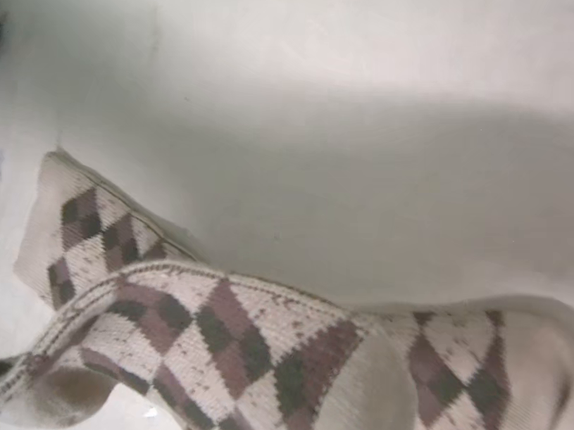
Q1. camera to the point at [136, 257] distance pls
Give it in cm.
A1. 26.0

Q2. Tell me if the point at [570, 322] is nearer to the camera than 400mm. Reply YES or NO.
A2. YES

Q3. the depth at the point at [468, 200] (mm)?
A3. 175

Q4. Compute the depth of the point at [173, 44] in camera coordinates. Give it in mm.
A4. 245

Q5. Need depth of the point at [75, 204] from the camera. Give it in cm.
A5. 28.5

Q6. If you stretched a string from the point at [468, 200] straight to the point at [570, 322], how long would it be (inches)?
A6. 2.2

